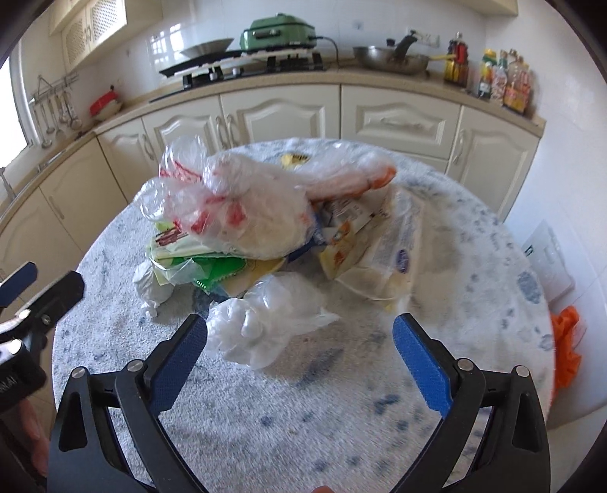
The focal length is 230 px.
What's the distance from my viewpoint to the table at [474, 303]? A rough figure will do.

Around 0.16 metres

how far away is the surface at [309, 215] from the camera in this shot
A rough figure will do.

Around 0.17 metres

Which lies at a shorter distance from the camera: the surface at [349, 322] or the surface at [113, 186]?

The surface at [349, 322]

How far does the surface at [184, 251] lie from the point of view of this shot? A rough figure will do.

Around 0.14 metres

What's the depth to the surface at [190, 104]? A rough figure will do.

Around 0.68 metres

